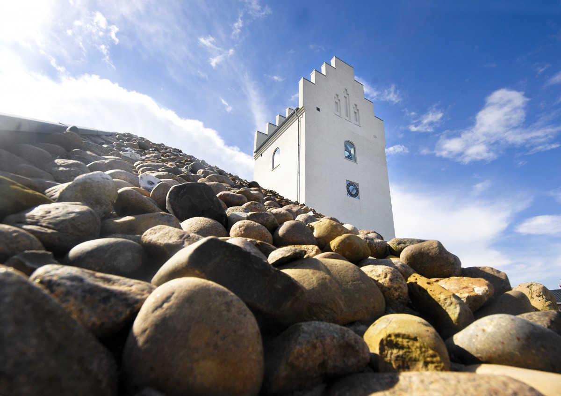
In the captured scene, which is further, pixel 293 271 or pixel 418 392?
pixel 293 271

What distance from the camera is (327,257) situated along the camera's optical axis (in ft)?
7.62

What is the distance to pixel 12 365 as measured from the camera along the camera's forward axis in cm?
80

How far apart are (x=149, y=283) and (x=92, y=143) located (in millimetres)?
5133

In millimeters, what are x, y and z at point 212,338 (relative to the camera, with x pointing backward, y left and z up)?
(-1104, 247, -511)

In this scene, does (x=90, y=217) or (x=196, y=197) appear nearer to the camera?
(x=90, y=217)

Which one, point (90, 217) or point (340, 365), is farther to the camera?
point (90, 217)

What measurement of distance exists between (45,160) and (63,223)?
2.01m

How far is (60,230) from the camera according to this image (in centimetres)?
172

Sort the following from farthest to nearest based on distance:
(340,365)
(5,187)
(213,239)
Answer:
(5,187) > (213,239) > (340,365)

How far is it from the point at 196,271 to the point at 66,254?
786 millimetres

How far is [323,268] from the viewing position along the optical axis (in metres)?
2.05

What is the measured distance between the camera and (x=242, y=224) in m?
2.71

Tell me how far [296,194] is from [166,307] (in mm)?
12116

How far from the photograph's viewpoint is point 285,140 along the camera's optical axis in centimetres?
1512

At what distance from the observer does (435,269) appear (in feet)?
9.09

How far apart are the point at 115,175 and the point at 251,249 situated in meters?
2.32

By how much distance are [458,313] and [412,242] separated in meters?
1.39

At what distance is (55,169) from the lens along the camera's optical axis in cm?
305

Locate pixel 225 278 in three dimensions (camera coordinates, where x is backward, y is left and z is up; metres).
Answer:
(-1.48, 0.27, -0.39)

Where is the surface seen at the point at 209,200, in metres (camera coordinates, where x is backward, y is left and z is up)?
(-2.96, 0.69, -0.02)

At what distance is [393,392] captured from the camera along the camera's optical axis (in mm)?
1132

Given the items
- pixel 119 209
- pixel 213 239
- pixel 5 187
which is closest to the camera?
pixel 213 239
